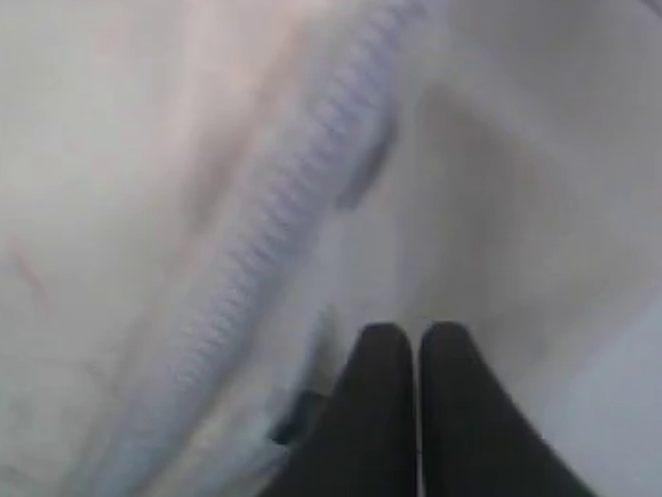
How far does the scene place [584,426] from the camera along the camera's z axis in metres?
0.29

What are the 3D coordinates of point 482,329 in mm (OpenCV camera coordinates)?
(46, 24, 277)

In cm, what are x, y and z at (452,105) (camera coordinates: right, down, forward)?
(3.5, -4.1, 26.2)

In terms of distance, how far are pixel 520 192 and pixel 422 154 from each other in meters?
0.03

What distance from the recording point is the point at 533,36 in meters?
0.26

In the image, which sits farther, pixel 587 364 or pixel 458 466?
pixel 587 364

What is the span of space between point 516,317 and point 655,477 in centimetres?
6.7

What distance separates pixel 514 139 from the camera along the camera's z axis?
0.26m

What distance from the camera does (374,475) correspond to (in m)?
0.09

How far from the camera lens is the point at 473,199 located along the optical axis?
0.27 metres

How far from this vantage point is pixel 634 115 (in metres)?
0.26

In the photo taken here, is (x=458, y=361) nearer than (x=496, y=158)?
Yes

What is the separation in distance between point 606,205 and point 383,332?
167 millimetres

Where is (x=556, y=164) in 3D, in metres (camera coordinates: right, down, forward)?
(0.065, -0.024, 0.265)

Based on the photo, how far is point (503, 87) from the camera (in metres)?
0.26

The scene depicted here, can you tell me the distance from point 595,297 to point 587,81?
0.06 meters

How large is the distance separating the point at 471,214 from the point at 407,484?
0.578 ft

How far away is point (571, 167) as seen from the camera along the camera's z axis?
26.4 centimetres

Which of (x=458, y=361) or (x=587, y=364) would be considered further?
(x=587, y=364)

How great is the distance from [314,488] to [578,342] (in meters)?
0.21

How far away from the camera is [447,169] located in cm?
26.7
